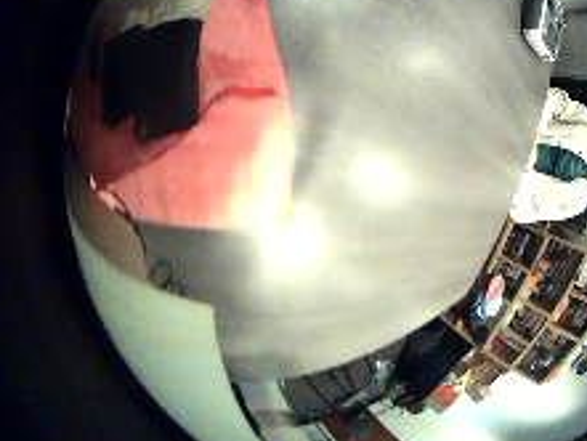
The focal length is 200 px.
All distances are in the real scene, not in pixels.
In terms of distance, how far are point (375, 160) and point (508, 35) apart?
324 millimetres

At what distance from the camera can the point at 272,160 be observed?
0.15 metres

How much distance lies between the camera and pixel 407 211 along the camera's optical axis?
8.67 inches

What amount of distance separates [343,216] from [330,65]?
0.14 meters

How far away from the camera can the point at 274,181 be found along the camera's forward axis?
6.21 inches

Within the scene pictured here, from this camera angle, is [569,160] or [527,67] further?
[569,160]

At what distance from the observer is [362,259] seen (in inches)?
9.57

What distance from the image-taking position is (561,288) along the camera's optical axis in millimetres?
685

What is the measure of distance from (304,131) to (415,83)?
0.12 meters

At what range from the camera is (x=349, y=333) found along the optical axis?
321 mm

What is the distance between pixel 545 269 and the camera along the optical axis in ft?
2.51

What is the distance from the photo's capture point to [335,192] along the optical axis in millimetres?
192

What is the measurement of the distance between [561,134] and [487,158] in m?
0.62

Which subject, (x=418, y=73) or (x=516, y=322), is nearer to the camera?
(x=418, y=73)

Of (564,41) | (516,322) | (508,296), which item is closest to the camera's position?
(564,41)

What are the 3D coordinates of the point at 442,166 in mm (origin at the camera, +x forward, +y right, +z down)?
(196, 179, -62)

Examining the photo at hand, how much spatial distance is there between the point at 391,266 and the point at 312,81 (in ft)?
0.81

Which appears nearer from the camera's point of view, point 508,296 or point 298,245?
point 298,245

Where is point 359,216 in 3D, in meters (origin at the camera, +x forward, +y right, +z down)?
(0.211, 0.068, -0.003)

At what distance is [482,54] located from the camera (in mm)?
113

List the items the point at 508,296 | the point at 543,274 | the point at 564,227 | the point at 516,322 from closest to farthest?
the point at 564,227, the point at 543,274, the point at 516,322, the point at 508,296

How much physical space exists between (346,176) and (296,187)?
0.05 m

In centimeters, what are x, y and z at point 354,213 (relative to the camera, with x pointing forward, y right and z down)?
(20.8, 6.1, -0.6)
